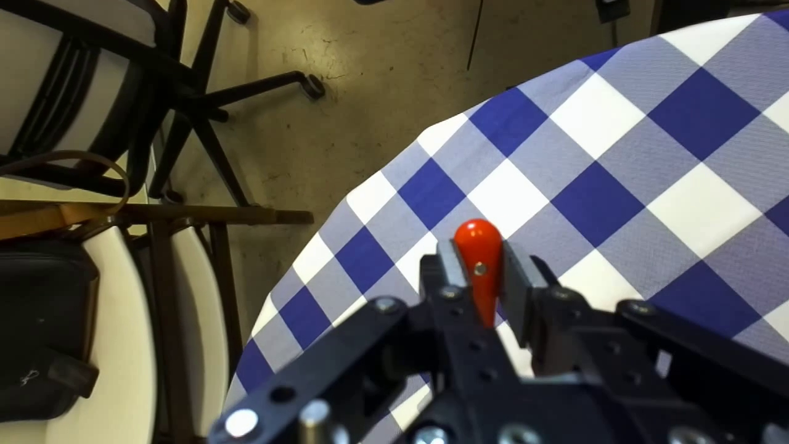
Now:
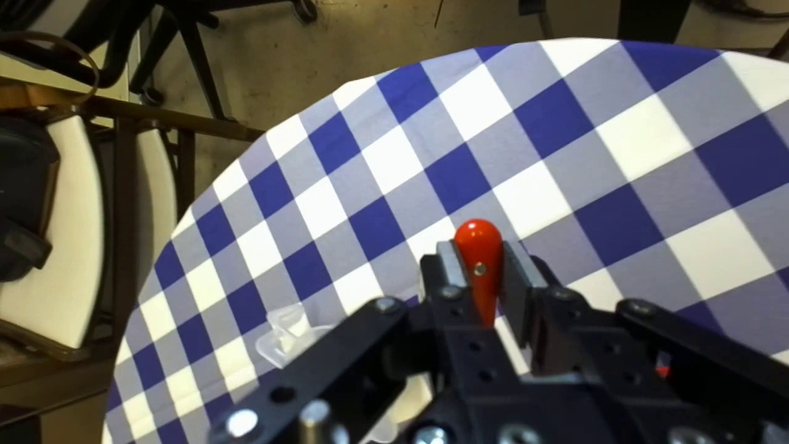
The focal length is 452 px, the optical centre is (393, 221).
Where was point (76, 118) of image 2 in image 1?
[113, 229]
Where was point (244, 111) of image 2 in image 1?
[266, 196]
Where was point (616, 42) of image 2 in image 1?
[758, 15]
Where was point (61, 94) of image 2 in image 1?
[94, 208]
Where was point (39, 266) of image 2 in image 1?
[86, 394]
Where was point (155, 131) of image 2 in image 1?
[190, 228]
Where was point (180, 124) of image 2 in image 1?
[212, 218]
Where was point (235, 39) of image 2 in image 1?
[247, 128]
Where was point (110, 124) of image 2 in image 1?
[142, 231]
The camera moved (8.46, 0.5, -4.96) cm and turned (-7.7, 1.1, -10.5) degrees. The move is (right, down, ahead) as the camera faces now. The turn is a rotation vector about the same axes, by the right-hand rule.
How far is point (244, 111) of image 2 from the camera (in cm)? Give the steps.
In image 1: (266, 196)
Lens distortion: small
With the camera's turn undone = (266, 196) rotated by (7.7, -1.1, 10.5) degrees = (266, 110)
Disparity in x = 266 - 244 = 22 px
Pixels from centre = 266 - 393 = -127 px
Depth = (focal length * move right - pixels from centre * move ahead) / disparity = (452 * 8.46 - (-127) * (-4.96)) / 22 = (3823.92 - 629.92) / 22 = 3194 / 22 = 145.2 cm
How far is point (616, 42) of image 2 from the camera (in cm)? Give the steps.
In image 1: (758, 15)
Lens distortion: small
With the camera's turn undone = (758, 15) rotated by (7.7, -1.1, 10.5) degrees = (804, 16)
Disparity in x = 804 - 616 = 188 px
Pixels from centre = 804 - 393 = 411 px
Depth = (focal length * move right - pixels from centre * move ahead) / disparity = (452 * 8.46 - 411 * (-4.96)) / 188 = (3823.92 - (-2038.56)) / 188 = 5862.48 / 188 = 31.2 cm
